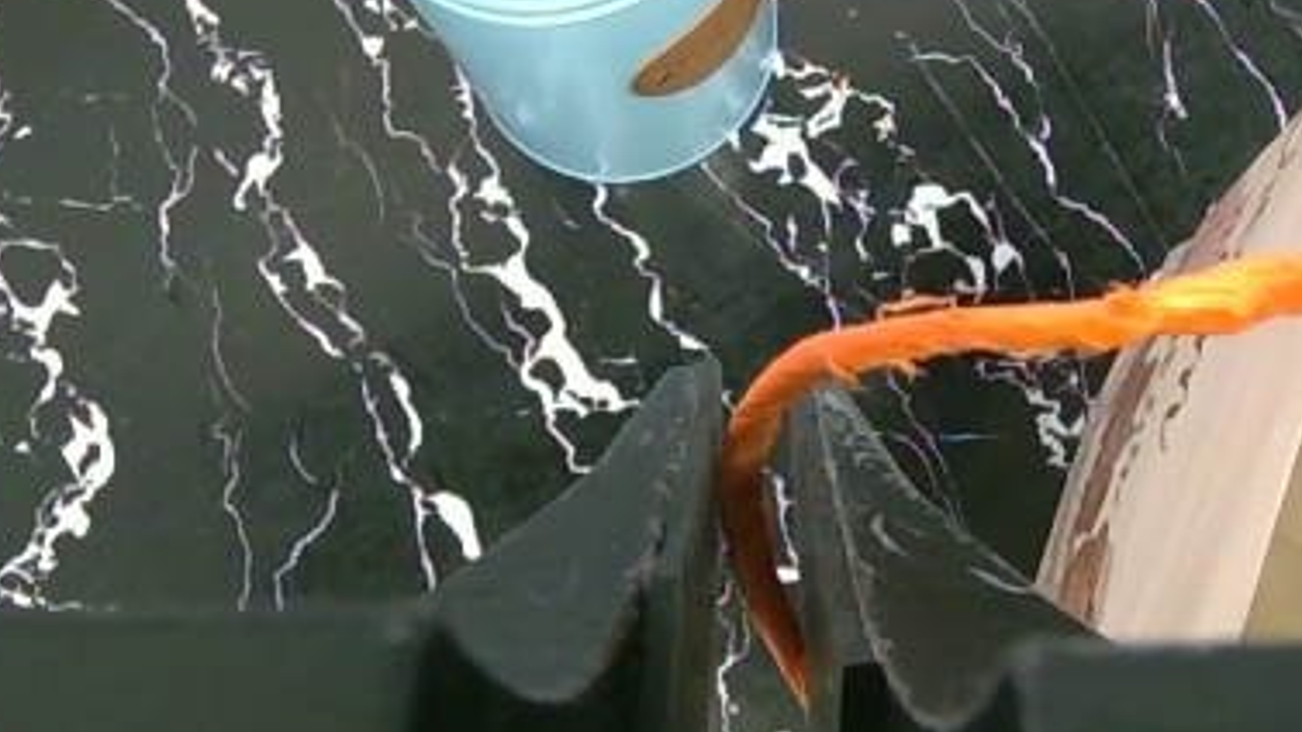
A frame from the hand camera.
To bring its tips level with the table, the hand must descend 11 inches.
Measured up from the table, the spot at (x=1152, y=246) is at 0 inches.
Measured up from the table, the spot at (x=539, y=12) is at 5 inches.
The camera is 17 inches above the table.
